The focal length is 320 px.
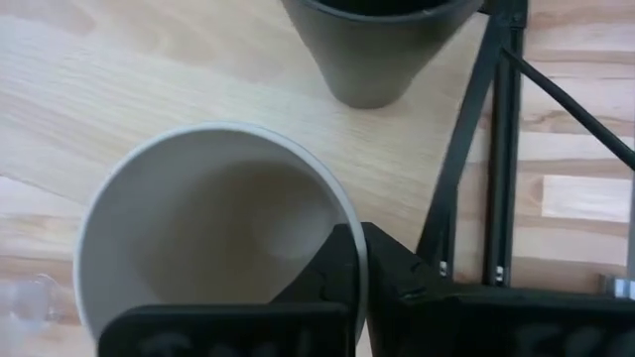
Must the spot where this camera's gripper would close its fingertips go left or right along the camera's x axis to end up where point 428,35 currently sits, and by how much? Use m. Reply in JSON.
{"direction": "right", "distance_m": 0.020}

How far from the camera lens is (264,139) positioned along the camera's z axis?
0.309 feet

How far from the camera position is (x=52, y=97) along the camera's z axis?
0.231 meters

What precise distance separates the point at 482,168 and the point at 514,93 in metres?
0.081

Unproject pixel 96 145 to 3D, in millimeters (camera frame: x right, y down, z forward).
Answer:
(-158, -25, 227)

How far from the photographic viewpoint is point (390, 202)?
206mm

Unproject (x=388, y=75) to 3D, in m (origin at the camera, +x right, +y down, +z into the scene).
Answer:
(0.028, -0.043, 0.131)

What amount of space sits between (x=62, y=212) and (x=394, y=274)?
465mm

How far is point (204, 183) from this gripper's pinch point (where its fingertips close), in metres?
0.063

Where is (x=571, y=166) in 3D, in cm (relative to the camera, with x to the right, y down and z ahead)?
(25.9, -1.5, 32.8)

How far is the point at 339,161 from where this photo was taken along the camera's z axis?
20.9 centimetres

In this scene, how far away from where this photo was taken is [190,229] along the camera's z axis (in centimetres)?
13.7

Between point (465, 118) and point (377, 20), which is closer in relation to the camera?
point (377, 20)

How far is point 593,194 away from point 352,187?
0.932 feet

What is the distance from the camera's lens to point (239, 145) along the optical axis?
110 millimetres

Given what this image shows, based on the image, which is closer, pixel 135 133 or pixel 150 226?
pixel 150 226

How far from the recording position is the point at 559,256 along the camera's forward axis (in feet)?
1.075

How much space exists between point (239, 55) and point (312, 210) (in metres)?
0.123

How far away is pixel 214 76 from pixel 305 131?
0.239ft

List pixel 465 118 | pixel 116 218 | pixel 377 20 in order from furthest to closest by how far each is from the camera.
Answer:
pixel 465 118 → pixel 116 218 → pixel 377 20

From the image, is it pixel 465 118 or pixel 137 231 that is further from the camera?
pixel 465 118

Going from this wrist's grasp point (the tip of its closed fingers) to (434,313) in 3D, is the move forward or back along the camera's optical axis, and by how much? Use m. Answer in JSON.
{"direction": "back", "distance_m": 0.063}

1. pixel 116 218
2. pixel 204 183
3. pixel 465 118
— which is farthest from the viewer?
pixel 465 118

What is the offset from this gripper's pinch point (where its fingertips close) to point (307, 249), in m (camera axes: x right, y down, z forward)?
(-0.017, 0.017, 0.060)

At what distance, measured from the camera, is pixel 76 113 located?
22.9cm

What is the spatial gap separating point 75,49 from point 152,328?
272 millimetres

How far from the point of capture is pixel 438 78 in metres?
0.202
